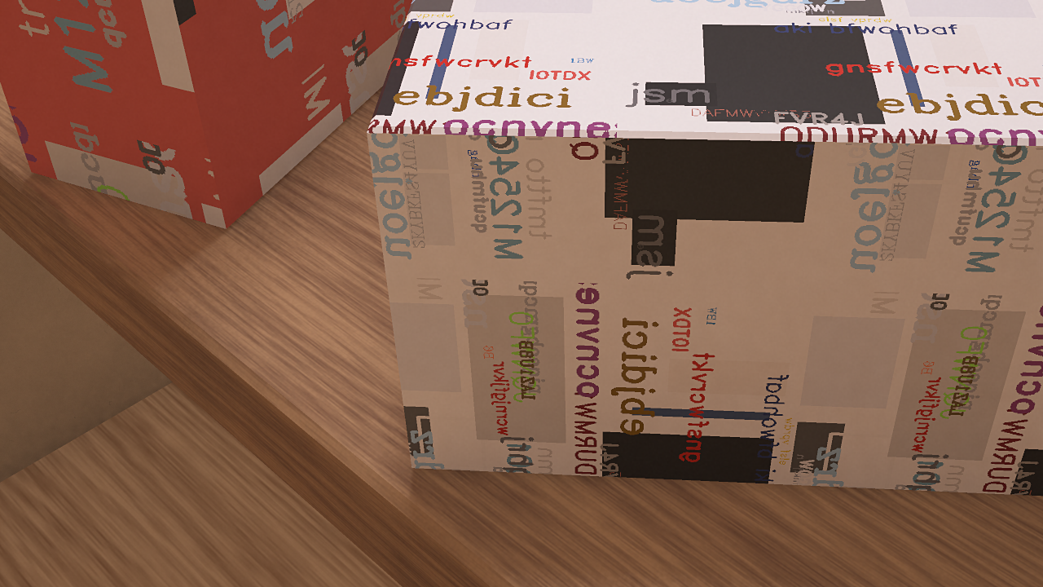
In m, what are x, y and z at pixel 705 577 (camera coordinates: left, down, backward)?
(-0.032, 0.049, -0.215)

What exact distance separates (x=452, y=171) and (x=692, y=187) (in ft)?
0.121

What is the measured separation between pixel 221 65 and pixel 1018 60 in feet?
0.556

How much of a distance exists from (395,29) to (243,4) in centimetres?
7.1

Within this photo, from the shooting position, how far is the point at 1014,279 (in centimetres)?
19.5

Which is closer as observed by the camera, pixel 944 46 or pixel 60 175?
pixel 944 46

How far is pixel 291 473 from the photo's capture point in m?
0.267

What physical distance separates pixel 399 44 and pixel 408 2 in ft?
0.481

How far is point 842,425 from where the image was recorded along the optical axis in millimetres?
219

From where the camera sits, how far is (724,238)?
0.640 feet

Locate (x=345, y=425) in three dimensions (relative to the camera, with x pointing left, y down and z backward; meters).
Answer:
(0.035, 0.026, -0.247)

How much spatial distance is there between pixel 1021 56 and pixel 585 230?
75mm

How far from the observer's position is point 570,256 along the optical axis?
200 mm

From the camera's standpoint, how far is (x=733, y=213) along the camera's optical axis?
0.630 ft

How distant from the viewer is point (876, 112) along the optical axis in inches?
7.34

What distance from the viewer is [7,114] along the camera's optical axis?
0.345m

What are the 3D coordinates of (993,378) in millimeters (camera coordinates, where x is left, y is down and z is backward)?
(-80, 14, -209)

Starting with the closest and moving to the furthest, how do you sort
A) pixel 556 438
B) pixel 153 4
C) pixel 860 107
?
1. pixel 860 107
2. pixel 556 438
3. pixel 153 4

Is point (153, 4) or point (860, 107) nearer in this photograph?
point (860, 107)

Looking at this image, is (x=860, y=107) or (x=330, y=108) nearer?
(x=860, y=107)

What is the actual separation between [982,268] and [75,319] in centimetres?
102.3

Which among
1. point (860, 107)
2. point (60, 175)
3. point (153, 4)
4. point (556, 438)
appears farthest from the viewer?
point (60, 175)

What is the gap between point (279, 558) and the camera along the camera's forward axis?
3.433ft
